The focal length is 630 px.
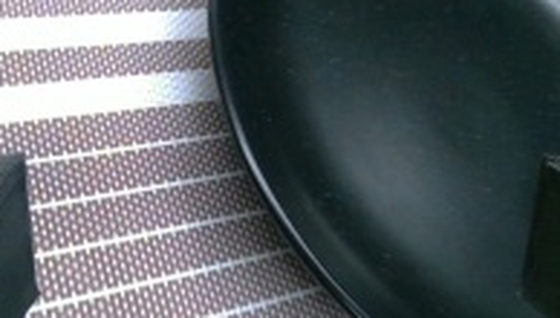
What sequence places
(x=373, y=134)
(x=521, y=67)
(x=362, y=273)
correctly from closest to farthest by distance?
(x=362, y=273)
(x=373, y=134)
(x=521, y=67)

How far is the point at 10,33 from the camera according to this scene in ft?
0.568

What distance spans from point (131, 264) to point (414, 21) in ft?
0.453

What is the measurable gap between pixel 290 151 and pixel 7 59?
8.4 centimetres

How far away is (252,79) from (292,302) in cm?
6.4

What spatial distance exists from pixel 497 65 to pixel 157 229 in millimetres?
148

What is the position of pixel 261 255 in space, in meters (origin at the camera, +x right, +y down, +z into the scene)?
(-0.006, 0.027, 0.178)

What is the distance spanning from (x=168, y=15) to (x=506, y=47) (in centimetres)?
13.3

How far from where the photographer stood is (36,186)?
0.159 m

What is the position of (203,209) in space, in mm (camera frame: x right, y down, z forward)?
(-22, 14, 176)

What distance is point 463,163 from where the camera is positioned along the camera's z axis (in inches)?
8.55

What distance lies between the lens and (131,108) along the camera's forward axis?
7.08 inches

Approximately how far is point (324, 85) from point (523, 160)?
3.13 inches

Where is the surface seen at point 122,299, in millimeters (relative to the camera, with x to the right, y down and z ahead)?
(-40, 36, 157)

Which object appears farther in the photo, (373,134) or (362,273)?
(373,134)

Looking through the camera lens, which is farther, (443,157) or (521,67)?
(521,67)

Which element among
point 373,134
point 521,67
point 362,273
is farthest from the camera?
point 521,67

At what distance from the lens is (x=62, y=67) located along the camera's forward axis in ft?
0.577

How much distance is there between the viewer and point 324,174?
0.189 m

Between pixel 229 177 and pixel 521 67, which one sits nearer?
pixel 229 177

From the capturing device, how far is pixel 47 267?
152 millimetres

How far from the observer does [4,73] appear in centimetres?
16.8

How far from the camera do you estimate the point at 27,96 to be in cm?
16.7
